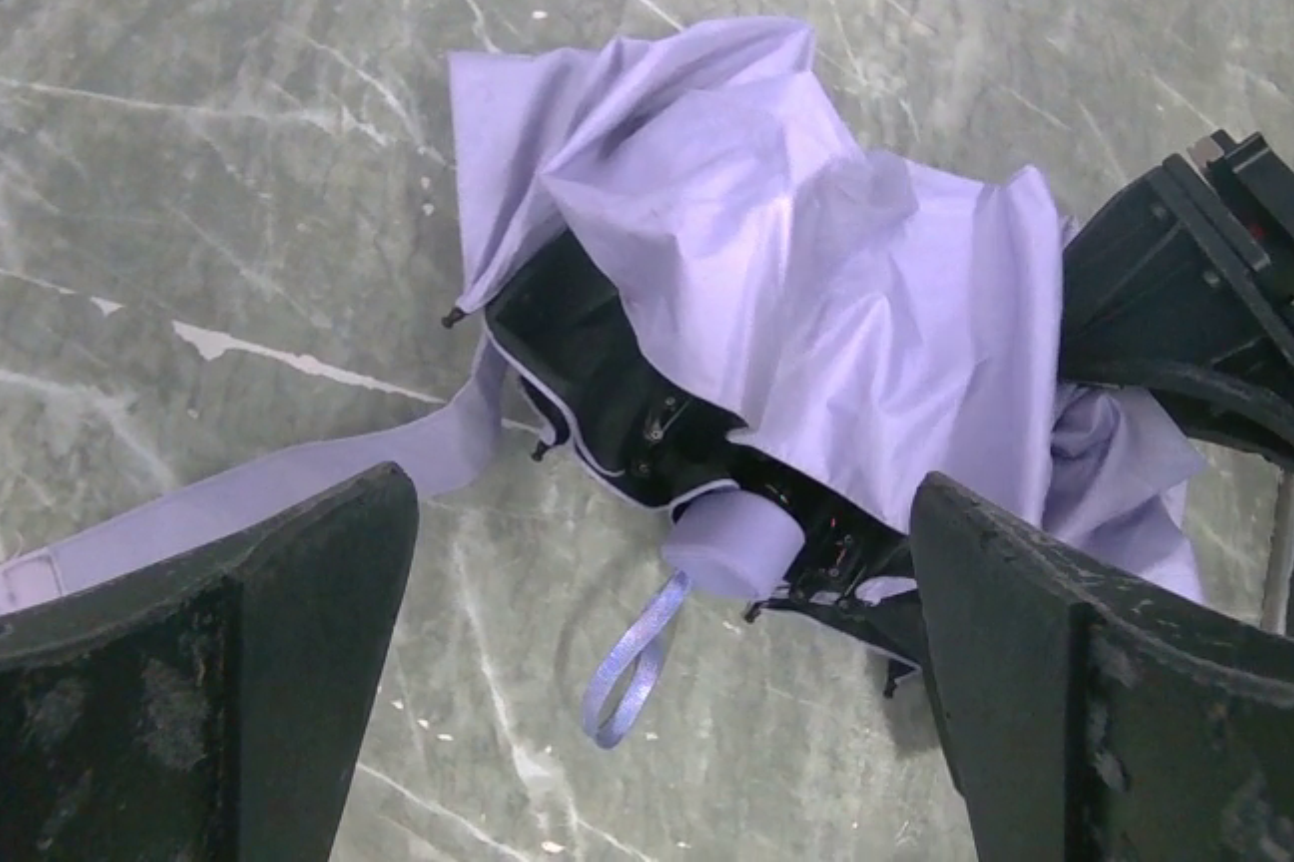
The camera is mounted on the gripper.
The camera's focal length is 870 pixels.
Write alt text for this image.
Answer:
A crumpled lavender folding umbrella on a marbled grey-green surface, seen between two dark gripper jaws.
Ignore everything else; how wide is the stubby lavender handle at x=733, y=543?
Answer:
3.4cm.
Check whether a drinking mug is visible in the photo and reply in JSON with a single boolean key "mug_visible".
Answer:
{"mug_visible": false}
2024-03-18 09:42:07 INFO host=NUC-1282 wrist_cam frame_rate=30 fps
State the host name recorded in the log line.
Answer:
The host name recorded in the log line is NUC-1282.
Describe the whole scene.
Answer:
A loosely folded lavender umbrella with a black underside lies on a grey-green, marble-patterned surface with white veins. Its short handle has a wrist loop, and a long strap trails off to the left. Two dark gripper jaws reach in from the bottom corners, and another black mechanical part touches the umbrella on the right.
